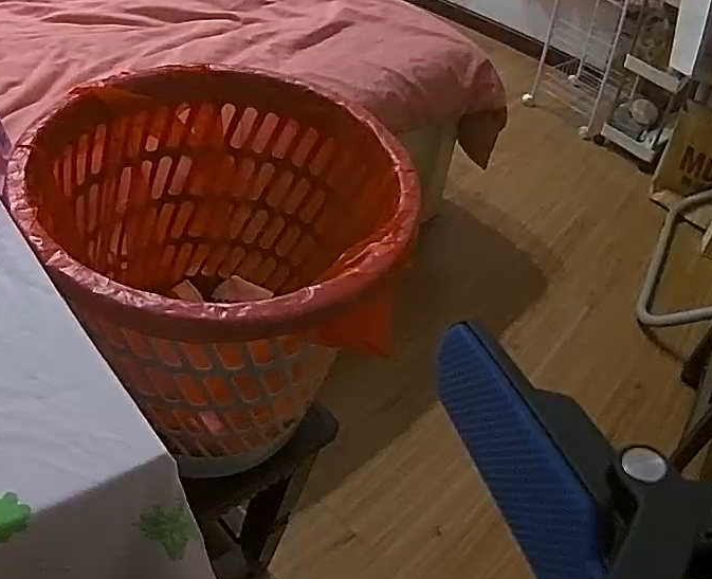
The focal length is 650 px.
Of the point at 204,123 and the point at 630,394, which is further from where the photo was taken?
the point at 630,394

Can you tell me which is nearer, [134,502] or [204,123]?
[134,502]

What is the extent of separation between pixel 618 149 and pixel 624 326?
0.777 metres

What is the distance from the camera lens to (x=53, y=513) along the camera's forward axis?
218 millimetres

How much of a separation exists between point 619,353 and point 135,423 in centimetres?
125.2

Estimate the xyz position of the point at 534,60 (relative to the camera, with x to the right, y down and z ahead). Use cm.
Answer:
(71.1, -81.0, 232.0)

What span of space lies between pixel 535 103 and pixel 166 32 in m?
1.381

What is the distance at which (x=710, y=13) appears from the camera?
1415mm

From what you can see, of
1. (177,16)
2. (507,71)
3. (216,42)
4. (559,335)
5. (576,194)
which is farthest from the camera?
(507,71)

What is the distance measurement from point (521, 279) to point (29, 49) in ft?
3.629

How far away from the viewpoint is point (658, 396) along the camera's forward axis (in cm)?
123.8

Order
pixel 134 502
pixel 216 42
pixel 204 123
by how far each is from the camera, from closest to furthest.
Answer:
1. pixel 134 502
2. pixel 204 123
3. pixel 216 42

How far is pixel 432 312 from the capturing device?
1319 mm

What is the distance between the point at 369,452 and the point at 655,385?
0.628m

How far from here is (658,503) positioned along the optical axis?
7.5 cm

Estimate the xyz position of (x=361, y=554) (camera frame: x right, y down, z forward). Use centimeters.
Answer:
(2.9, 39.7, 93.3)

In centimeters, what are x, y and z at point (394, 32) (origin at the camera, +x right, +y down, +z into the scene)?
(8.7, -47.9, 118.3)

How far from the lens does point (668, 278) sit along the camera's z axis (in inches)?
59.34

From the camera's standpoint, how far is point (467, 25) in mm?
2487

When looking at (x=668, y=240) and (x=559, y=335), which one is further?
(x=668, y=240)

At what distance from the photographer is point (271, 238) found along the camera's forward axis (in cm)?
58.0

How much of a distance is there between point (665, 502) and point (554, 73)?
2356mm

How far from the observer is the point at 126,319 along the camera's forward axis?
12.21 inches
